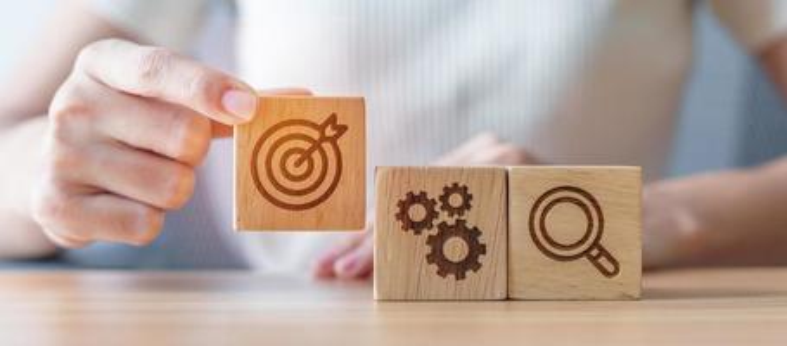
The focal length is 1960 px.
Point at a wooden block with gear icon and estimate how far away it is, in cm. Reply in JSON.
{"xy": [440, 234], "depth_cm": 65.1}
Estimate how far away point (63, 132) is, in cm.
75.2
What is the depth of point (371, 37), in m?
0.980
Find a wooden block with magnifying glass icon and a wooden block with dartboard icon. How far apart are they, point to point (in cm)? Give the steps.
Wooden block with magnifying glass icon: at (575, 232), depth ≈ 65.5 cm
Wooden block with dartboard icon: at (301, 165), depth ≈ 67.1 cm
Gap across the image ≈ 9.5 cm
Depth gap = 67.1 − 65.5 = 1.6 cm
Distance = √(gap across the image² + depth gap²) = √(9.5² + 1.6²) = 9.6 cm
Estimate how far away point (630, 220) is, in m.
0.659
